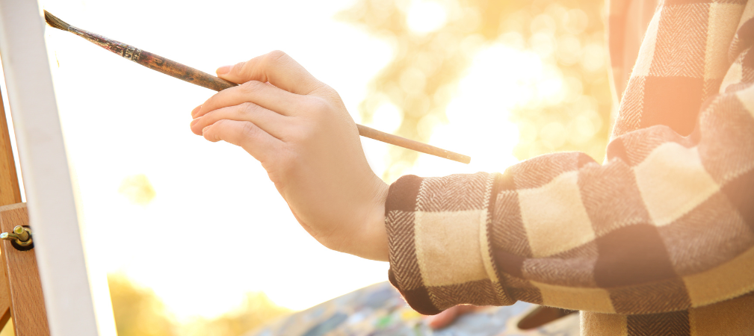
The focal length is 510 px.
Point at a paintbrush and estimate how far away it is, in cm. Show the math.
Location: (223, 83)
Opposite edges: (45, 19), (470, 161)
Size in pixels = √((470 - 45)² + (161 - 19)²) = 448 px
Actual size ≈ 27.0 cm
Distance = focal length · actual size / size in pixels = 510 · 27.0 / 448 = 30.7 cm
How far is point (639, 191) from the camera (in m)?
0.24
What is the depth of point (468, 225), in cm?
25.4
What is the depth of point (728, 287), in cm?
23.8
